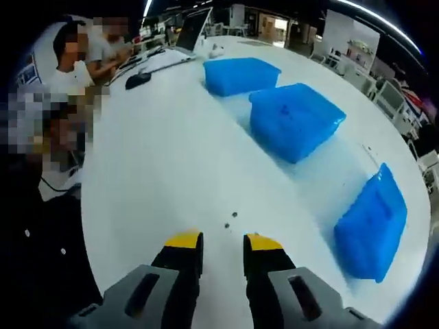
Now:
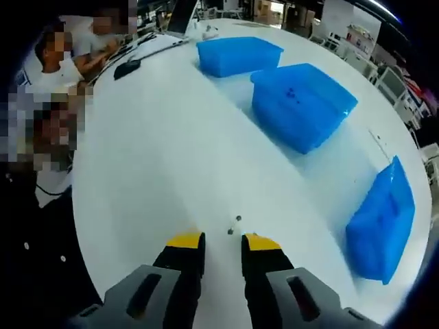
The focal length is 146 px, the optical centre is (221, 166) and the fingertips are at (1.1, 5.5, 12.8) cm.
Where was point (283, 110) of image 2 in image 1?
[277, 125]
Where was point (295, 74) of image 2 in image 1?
[289, 93]
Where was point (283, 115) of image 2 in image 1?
[276, 130]
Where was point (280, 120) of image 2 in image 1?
[273, 134]
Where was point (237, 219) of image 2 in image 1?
[232, 216]
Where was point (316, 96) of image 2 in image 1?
[307, 112]
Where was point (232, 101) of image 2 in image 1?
[232, 118]
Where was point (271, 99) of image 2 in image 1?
[266, 116]
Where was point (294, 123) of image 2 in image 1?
[286, 136]
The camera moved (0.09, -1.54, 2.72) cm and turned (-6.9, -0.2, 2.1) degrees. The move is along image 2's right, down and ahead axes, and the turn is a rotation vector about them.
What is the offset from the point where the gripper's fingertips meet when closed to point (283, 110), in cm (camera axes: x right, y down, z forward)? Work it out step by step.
Same point in image 1: (277, 125)
Lens distortion: too large to triangulate
Depth by eye ≈ 14.8 cm
Right of the camera ≈ 7.1 cm
Down from the camera ≈ -6.5 cm
From the fingertips = (right, down, depth) − fingertips = (7.1, -6.5, 14.8) − (1.1, 5.5, 12.8) = (6.0, -12.0, 2.0) cm
Between the fingers? no
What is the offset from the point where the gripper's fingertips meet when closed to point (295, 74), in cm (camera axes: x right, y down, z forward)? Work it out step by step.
Same point in image 1: (289, 93)
Lens distortion: too large to triangulate
Depth by eye ≈ 19.0 cm
Right of the camera ≈ 12.6 cm
Down from the camera ≈ -15.9 cm
From the fingertips = (right, down, depth) − fingertips = (12.6, -15.9, 19.0) − (1.1, 5.5, 12.8) = (11.5, -21.4, 6.2) cm
Between the fingers? no
